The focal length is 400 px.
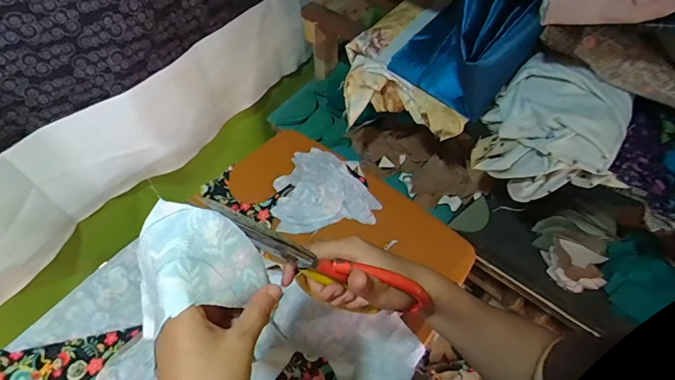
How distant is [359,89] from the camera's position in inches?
28.92

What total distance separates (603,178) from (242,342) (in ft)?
1.841

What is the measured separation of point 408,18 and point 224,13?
0.355m

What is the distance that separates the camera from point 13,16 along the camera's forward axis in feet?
1.757

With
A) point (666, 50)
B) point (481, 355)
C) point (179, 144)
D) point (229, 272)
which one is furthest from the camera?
point (179, 144)

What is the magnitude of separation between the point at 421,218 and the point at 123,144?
1.947 feet

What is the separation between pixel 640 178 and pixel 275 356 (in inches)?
22.27

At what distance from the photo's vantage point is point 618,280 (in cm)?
73.9

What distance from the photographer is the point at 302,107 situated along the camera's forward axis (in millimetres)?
1016

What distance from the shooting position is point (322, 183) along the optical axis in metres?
0.751

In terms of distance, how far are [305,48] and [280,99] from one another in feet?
0.481

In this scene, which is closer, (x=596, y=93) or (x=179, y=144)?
(x=596, y=93)

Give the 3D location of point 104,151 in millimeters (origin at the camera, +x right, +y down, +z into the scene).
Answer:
(-446, -73, 772)

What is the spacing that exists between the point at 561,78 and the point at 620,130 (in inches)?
4.26

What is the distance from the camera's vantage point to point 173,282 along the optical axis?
260 millimetres

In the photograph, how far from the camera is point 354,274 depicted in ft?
0.934

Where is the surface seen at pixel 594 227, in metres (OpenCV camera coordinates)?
(0.486, 0.071, 0.762)

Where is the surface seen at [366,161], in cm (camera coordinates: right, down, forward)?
(6.5, -6.5, 91.6)

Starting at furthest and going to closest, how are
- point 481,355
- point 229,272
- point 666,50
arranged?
point 666,50
point 481,355
point 229,272

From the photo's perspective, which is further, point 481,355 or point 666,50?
point 666,50

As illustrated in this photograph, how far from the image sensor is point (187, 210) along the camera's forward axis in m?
0.281

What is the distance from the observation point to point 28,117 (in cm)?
63.0

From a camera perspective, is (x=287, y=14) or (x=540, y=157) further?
(x=287, y=14)
